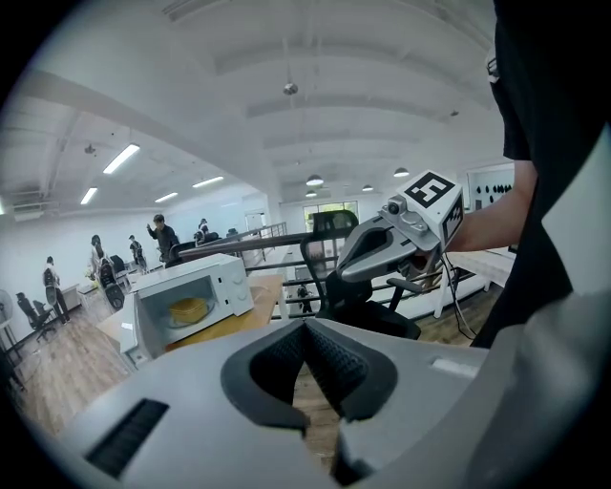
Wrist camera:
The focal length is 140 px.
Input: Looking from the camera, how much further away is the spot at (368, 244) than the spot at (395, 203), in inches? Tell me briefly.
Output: Roughly 1.3 in farther from the camera.
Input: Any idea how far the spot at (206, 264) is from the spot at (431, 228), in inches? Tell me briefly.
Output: roughly 28.1 in
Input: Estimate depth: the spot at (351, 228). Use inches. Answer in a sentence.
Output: It's 38.8 in away.
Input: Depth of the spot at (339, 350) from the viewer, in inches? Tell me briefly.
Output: Roughly 2.5 in.
